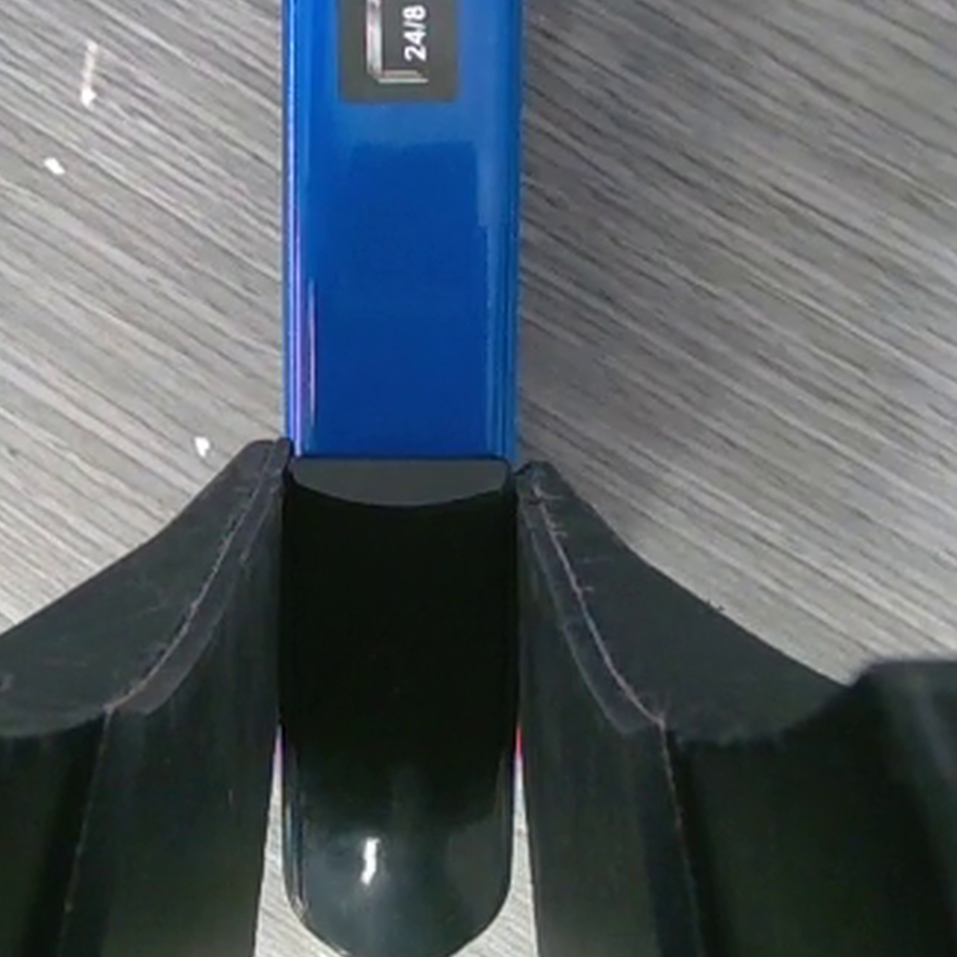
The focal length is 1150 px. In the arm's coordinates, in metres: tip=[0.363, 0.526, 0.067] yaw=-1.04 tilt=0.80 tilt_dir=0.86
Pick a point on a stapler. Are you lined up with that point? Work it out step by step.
Stapler: pixel (403, 80)
Going straight down, the gripper lands at: (399, 480)
Gap right in the picture ≈ 0.006 m
Gap up in the picture ≈ 0.049 m
Picture right, in the arm's axes = (cos(yaw), sin(yaw)) = (cos(-1.04), sin(-1.04)) = (0.506, -0.862)
Picture up, in the arm's axes = (-sin(yaw), cos(yaw)) = (0.862, 0.506)
Move = gap right × picture right + gap up × picture up = 0.006 × (0.506, -0.862) + 0.049 × (0.862, 0.506) = (0.045, 0.020) m
New position = tip + move = (0.363, 0.526) + (0.045, 0.020) = (0.408, 0.546) m
Distance to move = √(0.045² + 0.020²) = 0.049 m
Lined up (within 0.02 m)? 0.049 ≥ 0.02, so no
